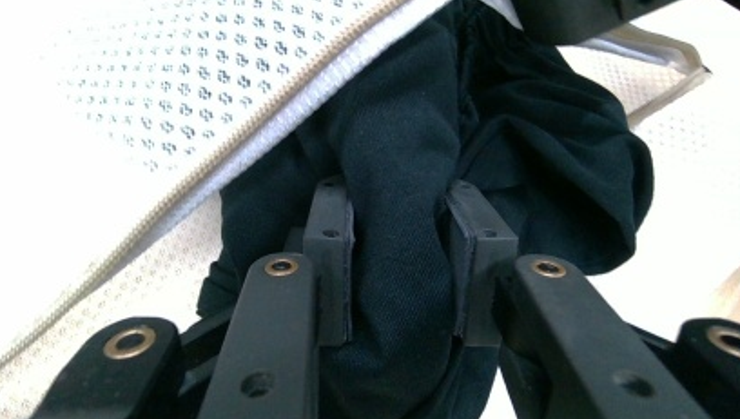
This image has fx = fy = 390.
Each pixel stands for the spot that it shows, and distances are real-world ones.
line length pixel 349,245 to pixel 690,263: 6.6 in
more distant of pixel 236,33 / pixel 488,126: pixel 488,126
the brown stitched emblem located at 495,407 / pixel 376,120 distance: not found
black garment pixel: 528,146
